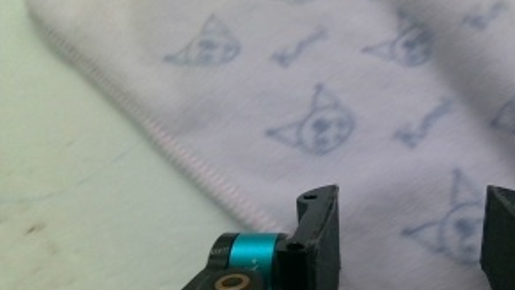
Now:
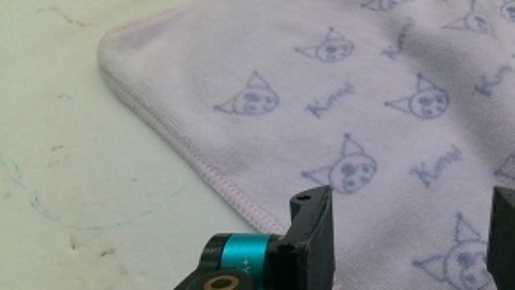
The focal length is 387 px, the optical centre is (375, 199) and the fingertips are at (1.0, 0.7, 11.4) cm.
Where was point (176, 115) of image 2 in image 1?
[119, 68]
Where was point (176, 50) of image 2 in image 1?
out of view
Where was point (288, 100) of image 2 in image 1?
[251, 48]
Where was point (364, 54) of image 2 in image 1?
out of view
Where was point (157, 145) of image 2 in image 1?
[97, 102]
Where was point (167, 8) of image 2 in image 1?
out of view
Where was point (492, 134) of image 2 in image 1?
[487, 81]
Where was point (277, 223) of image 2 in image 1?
[239, 189]
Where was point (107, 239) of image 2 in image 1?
[35, 213]
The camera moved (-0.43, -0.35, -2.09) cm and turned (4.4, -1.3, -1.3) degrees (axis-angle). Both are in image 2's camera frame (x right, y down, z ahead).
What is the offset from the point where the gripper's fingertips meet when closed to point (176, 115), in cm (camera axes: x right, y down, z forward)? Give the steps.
Match in image 1: (119, 68)
Lens distortion: small
With the camera's turn undone = (119, 68) rotated by (-4.4, 1.3, 1.3) degrees = (140, 97)
Disparity in x = 140 - 176 = -36 px
Pixels from centre = 140 - 375 = -235 px
Depth = (focal length × move right - pixels from centre × move ahead) / disparity = (387 × (-0.43) - (-235) × (-2.09)) / (-36) = (-166.41 - 491.15) / (-36) = -657.56 / (-36) = 18.3 cm
Right of the camera = (x - centre x) × depth / focal length = (176 - 375) × 18.3 / 387 = -9.4 cm
Down from the camera = (y - centre y) × depth / focal length = (115 - 199) × 18.3 / 387 = -4.0 cm
From the fingertips = (right, down, depth) - fingertips = (-9.4, -4.0, 18.3) - (1.0, 0.7, 11.4) = (-10.4, -4.7, 6.9) cm
Between the fingers? no
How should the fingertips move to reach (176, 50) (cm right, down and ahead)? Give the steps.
Match in image 1: out of view, so can't triangulate
Depth by eye ≈ 20.5 cm
Right of the camera = (x - centre x) × depth / focal length = (176 - 375) × 20.5 / 387 = -10.5 cm
Down from the camera = (y - centre y) × depth / focal length = (50 - 199) × 20.5 / 387 = -7.9 cm
From the fingertips = (right, down, depth) - fingertips = (-10.5, -7.9, 20.5) - (1.0, 0.7, 11.4) = (-11.5, -8.6, 9.1) cm
Between the fingers? no
